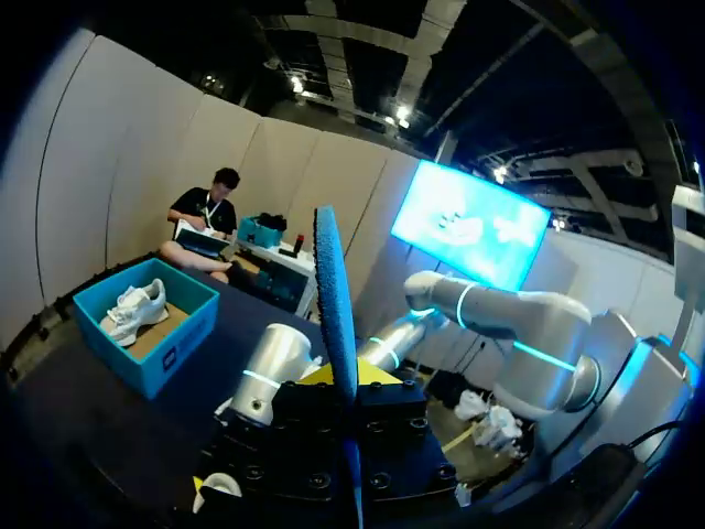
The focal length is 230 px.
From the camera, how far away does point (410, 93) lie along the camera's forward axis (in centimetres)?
394.9

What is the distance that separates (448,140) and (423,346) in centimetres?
464.8

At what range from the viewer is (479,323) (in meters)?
0.390

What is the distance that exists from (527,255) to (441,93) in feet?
14.785

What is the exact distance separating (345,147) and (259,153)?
97.0cm

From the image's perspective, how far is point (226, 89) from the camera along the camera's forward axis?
13.251ft

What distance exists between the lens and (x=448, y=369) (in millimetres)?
2238

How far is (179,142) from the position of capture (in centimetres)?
150.5

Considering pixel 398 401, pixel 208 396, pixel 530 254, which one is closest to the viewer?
pixel 398 401

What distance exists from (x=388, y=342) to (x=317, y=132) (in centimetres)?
224.0

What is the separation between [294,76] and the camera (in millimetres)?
4475

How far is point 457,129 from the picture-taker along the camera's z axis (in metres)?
4.345

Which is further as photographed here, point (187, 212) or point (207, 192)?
point (207, 192)

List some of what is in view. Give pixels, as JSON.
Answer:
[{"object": "insole", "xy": [333, 310]}]

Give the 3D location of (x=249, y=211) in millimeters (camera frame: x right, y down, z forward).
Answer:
(-1091, -638, 2299)

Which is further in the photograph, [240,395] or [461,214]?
[461,214]

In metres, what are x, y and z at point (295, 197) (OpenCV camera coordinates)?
(-0.549, -0.725, 2.219)

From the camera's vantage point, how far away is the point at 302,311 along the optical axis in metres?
1.872
